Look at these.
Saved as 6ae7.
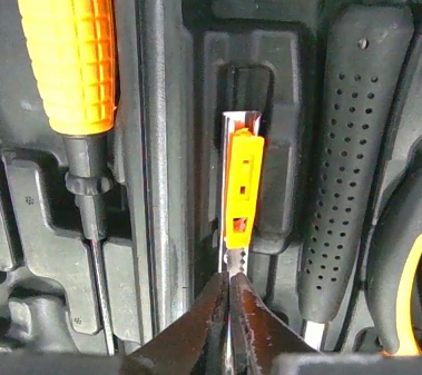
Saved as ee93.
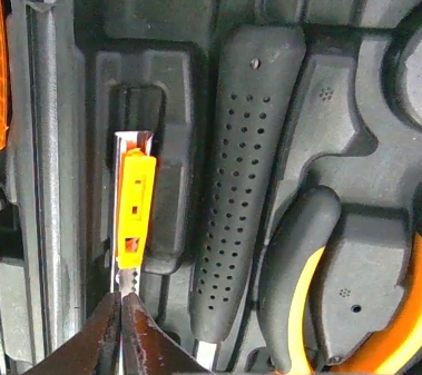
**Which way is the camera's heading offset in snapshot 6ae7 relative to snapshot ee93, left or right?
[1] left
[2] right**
[1]

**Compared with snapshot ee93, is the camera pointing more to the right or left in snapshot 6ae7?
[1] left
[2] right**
[1]

